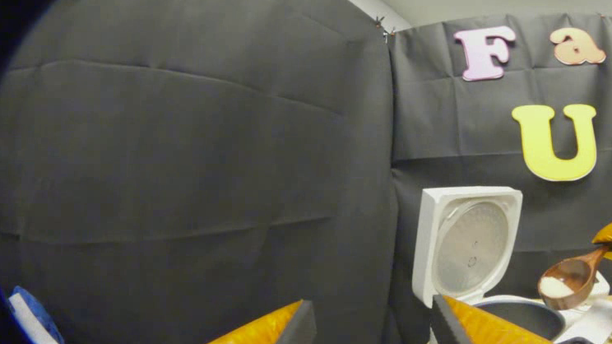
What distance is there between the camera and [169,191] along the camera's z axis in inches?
21.96

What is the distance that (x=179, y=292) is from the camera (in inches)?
20.99

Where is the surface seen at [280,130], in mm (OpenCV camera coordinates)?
(-78, -140, 779)

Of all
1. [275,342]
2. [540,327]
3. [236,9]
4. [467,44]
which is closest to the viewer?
[275,342]

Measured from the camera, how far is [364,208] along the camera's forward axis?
3.210 ft

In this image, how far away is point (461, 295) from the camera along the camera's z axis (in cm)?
40.9

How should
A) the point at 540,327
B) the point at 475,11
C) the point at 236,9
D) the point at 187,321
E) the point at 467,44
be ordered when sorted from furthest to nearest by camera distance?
the point at 475,11 → the point at 467,44 → the point at 236,9 → the point at 187,321 → the point at 540,327

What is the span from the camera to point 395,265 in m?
1.006

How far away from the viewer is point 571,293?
0.285 meters

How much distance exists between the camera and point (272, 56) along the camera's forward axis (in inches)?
30.19

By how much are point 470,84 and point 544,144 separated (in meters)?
0.438

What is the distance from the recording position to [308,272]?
2.593 ft

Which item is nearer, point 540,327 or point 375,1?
point 540,327

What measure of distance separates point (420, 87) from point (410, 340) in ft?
4.399

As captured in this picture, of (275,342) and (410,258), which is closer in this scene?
(275,342)

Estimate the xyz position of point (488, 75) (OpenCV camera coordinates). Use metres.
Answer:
(0.742, -0.494, 0.852)

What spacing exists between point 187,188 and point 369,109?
812 millimetres

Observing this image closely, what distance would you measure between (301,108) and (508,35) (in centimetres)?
102.3

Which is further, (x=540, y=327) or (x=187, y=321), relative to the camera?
(x=187, y=321)

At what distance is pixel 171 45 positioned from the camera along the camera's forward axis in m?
0.545

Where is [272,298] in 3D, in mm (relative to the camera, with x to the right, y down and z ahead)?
(-117, 416, 694)

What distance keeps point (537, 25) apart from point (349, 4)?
934 mm

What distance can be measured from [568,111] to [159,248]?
137.8cm
